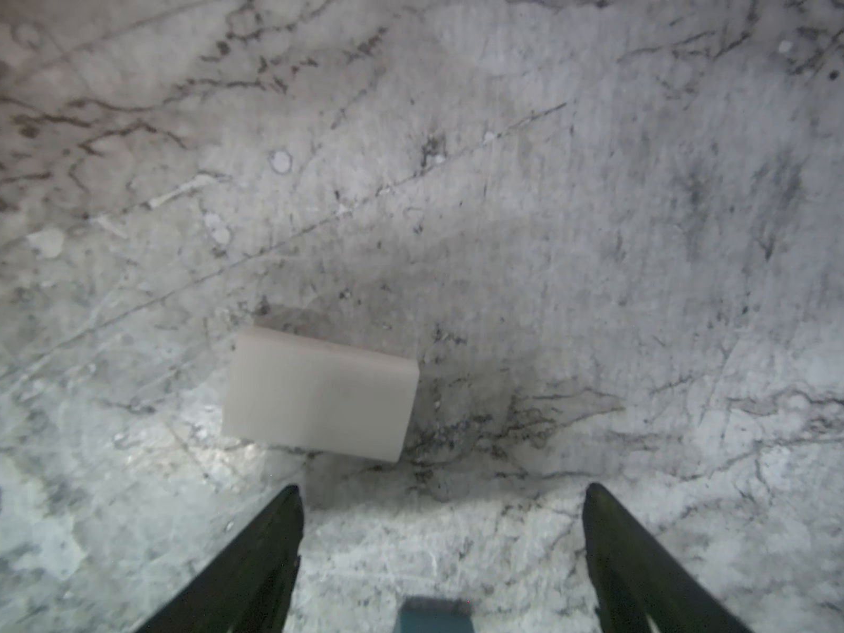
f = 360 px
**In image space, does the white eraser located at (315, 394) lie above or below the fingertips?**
above

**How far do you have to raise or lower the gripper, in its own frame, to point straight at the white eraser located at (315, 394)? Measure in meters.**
up: 0.030 meters

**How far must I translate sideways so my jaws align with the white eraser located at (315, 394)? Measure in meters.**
left: 0.033 meters

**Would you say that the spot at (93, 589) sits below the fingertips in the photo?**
yes

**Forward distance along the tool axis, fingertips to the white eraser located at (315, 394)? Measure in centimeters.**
0.8 centimeters

